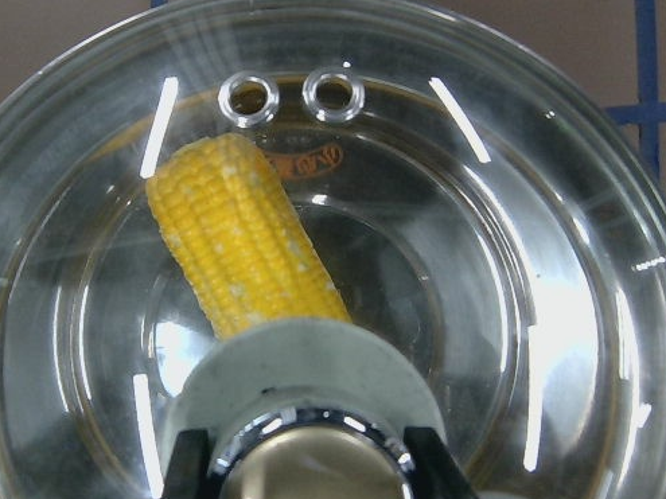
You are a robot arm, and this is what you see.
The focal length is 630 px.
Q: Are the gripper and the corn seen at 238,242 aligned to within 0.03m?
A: No.
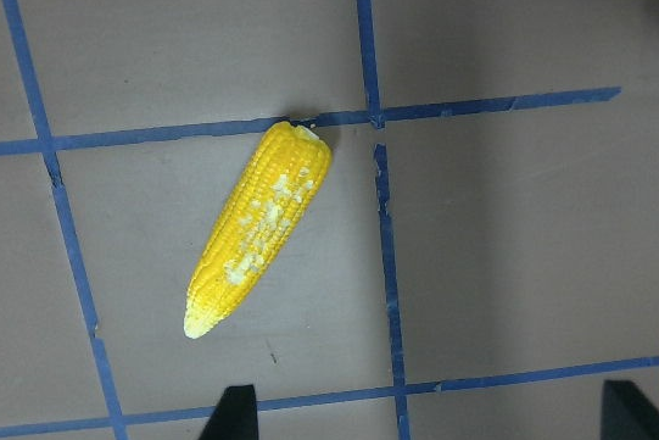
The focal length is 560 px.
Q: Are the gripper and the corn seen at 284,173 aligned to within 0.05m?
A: No.
